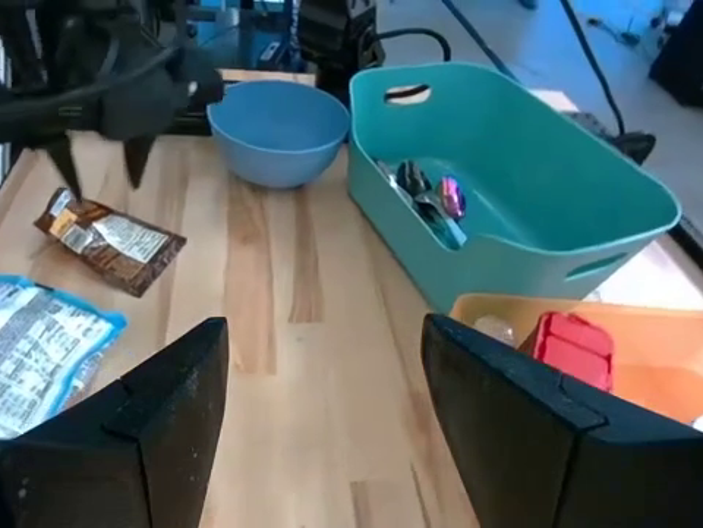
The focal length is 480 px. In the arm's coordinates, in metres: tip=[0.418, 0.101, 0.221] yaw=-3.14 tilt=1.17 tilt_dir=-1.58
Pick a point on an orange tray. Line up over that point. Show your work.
Orange tray: at (689, 352)
Going straight down, the gripper lands: below the picture
Offset right in the picture ≈ 0.327 m
Offset up in the picture ≈ 0.165 m
Picture right, in the arm's axes = (cos(yaw), sin(yaw)) = (cos(-3.14), sin(-3.14)) = (-1.000, -0.002)
Picture up, in the arm's axes = (-sin(yaw), cos(yaw)) = (0.002, -1.000)
Move = offset right * picture right + offset up * picture up = 0.327 * (-1.000, -0.002) + 0.165 * (0.002, -1.000) = (-0.327, -0.166) m
New position = tip + move = (0.418, 0.101) + (-0.327, -0.166) = (0.091, -0.065) m
Distance to move = sqrt((-0.327)^2 + (-0.166)^2) = 0.367 m
Lined up to begin with (within 0.02 m)? 0.367 >= 0.02, so no
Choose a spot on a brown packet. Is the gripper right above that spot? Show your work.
Brown packet: at (125, 248)
Going straight down, the gripper lands: below the picture
Offset right in the picture ≈ -0.154 m
Offset up in the picture ≈ 0.254 m
Picture right, in the arm's axes = (cos(yaw), sin(yaw)) = (cos(-3.14), sin(-3.14)) = (-1.000, -0.002)
Picture up, in the arm's axes = (-sin(yaw), cos(yaw)) = (0.002, -1.000)
Move = offset right * picture right + offset up * picture up = -0.154 * (-1.000, -0.002) + 0.254 * (0.002, -1.000) = (0.155, -0.254) m
New position = tip + move = (0.418, 0.101) + (0.155, -0.254) = (0.573, -0.153) m
Distance to move = sqrt(0.155^2 + (-0.254)^2) = 0.298 m
Lined up (within 0.02 m)? 0.298 >= 0.02, so no
